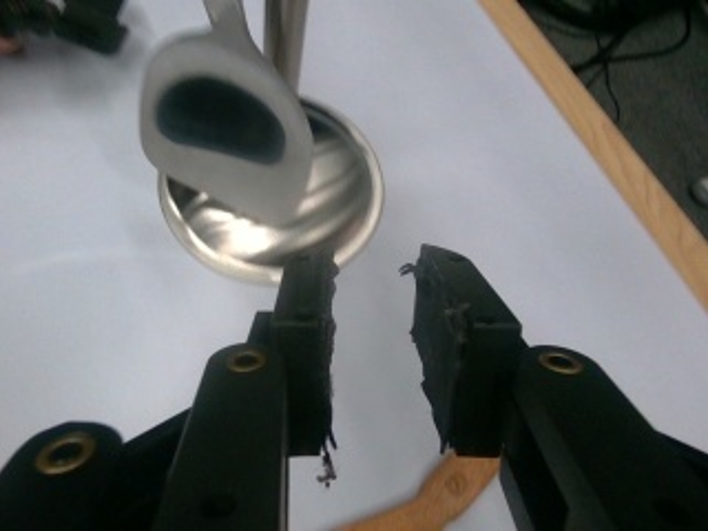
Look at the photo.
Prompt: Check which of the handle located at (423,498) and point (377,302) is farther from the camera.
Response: point (377,302)

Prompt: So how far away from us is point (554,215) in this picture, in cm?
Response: 35.5 centimetres

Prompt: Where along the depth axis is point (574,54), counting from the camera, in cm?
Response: 142.0 centimetres

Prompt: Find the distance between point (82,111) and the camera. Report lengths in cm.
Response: 31.2 centimetres

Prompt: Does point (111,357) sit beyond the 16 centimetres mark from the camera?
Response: yes

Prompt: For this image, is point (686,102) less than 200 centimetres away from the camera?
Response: yes

